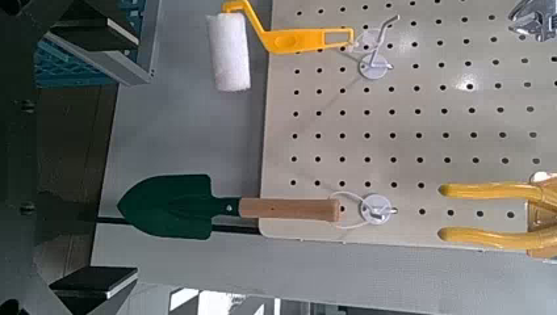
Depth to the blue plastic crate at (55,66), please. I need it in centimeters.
29.0 cm
